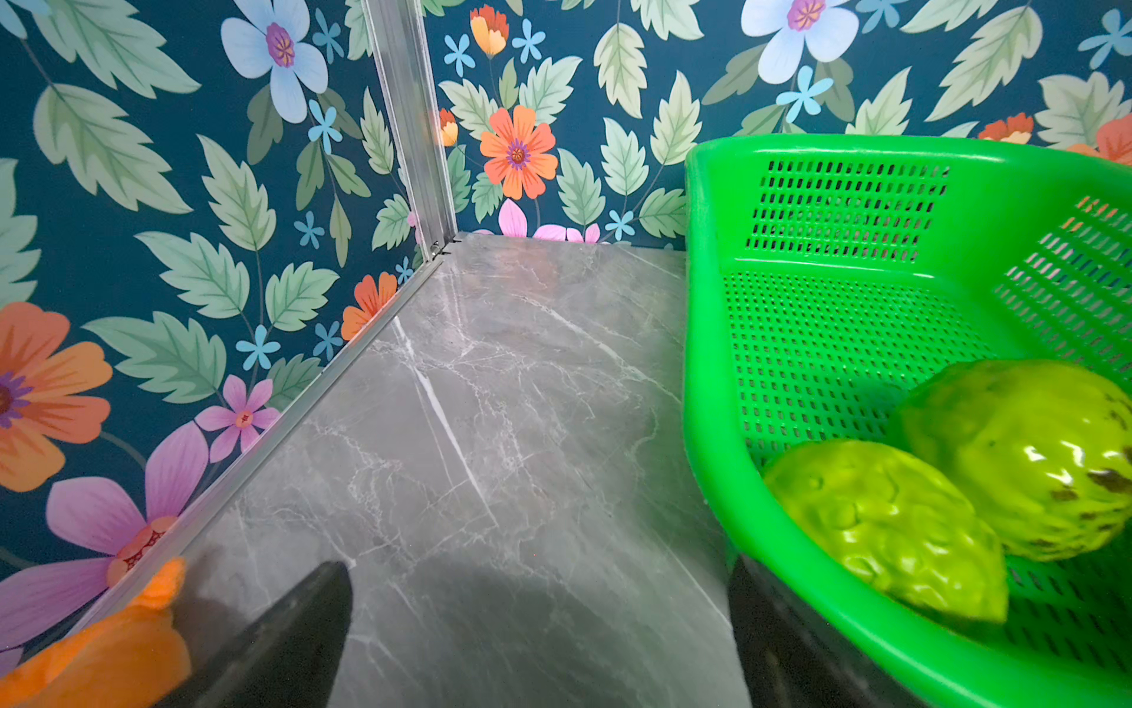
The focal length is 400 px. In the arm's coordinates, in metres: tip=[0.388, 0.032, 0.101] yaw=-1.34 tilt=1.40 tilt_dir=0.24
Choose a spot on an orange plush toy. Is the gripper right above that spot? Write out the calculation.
Orange plush toy: at (105, 656)
Where the gripper would land: (554, 699)
Error right in the picture ≈ -0.145 m
Error up in the picture ≈ 0.001 m
Picture right, in the arm's axes = (cos(yaw), sin(yaw)) = (cos(-1.34), sin(-1.34)) = (0.229, -0.973)
Picture up, in the arm's axes = (-sin(yaw), cos(yaw)) = (0.973, 0.229)
Move = error right · picture right + error up · picture up = -0.145 · (0.229, -0.973) + 0.001 · (0.973, 0.229) = (-0.032, 0.141) m
Target = tip + move = (0.388, 0.032) + (-0.032, 0.141) = (0.356, 0.173) m
Length of the move = √((-0.032)² + 0.141²) = 0.145 m
Lined up (within 0.02 m)? 0.145 ≥ 0.02, so no
